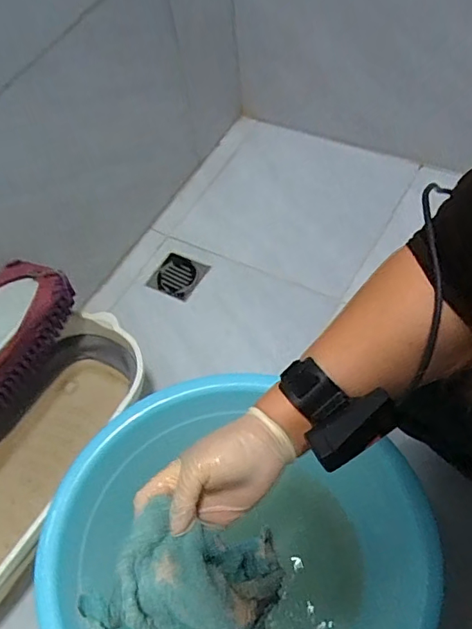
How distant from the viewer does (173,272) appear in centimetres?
101.4

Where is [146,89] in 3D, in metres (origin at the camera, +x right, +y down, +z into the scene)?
(-0.159, -0.372, 0.973)

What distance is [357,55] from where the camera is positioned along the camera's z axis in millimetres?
1023

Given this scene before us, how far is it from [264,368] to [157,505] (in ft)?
1.738

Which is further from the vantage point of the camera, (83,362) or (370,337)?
(83,362)

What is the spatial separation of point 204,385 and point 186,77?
0.651 metres

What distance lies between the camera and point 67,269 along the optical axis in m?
0.949

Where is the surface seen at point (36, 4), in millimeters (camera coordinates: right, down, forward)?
(-290, -427, 831)

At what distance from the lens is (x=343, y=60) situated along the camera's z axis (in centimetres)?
103.2

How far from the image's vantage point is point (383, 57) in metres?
1.029

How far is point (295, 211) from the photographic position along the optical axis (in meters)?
1.103

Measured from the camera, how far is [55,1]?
0.863 meters

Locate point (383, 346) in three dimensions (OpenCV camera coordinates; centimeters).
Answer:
(11.2, 2.9, 37.5)

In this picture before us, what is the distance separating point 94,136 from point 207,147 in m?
0.319

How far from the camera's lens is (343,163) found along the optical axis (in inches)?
44.89

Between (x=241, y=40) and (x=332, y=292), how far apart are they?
0.523 meters

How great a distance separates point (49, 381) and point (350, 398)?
0.622 meters

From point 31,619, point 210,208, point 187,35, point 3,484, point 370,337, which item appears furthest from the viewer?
point 210,208

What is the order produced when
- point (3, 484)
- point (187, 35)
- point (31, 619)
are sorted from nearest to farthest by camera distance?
point (31, 619) → point (3, 484) → point (187, 35)

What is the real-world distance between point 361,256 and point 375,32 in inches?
14.85

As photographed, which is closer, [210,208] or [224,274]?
[224,274]

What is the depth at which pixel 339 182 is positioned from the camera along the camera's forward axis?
1.119 m

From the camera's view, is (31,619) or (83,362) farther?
(83,362)
